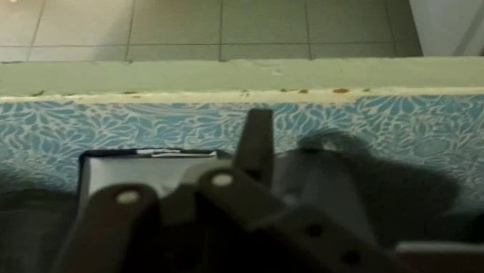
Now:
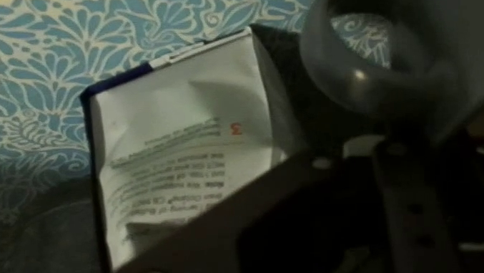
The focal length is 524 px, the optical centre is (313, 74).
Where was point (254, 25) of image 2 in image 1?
[219, 150]
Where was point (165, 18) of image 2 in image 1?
[161, 133]
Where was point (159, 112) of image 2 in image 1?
hidden
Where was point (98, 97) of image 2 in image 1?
[92, 158]
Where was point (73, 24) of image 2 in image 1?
[97, 121]
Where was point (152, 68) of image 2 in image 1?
[137, 153]
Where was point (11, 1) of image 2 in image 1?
[64, 102]
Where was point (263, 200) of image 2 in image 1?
on the gripper
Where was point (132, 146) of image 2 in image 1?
hidden
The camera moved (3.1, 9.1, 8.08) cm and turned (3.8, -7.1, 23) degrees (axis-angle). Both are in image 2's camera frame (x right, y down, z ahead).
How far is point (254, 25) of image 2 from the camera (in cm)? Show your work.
In image 1: (219, 150)
Lens distortion: small
Corrected for the turn = (219, 150) rotated by (-3.8, 7.1, -23) degrees = (326, 202)
Parallax in y = 202 - 25 = 177 px
Pixels from centre = 202 - 74 = 128 px
Depth = (focal length * move down - pixels from centre * move ahead) / parallax = (524 * 9.1 - 128 * 8.08) / 177 = (4768.4 - 1034.24) / 177 = 3734.16 / 177 = 21.1 cm
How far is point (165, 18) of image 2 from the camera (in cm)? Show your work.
In image 1: (161, 133)
Lens distortion: small
Corrected for the turn = (161, 133) rotated by (-3.8, 7.1, -23) degrees = (267, 207)
Parallax in y = 207 - 18 = 189 px
Pixels from centre = 207 - 74 = 133 px
Depth = (focal length * move down - pixels from centre * move ahead) / parallax = (524 * 9.1 - 133 * 8.08) / 189 = (4768.4 - 1074.64) / 189 = 3693.76 / 189 = 19.5 cm
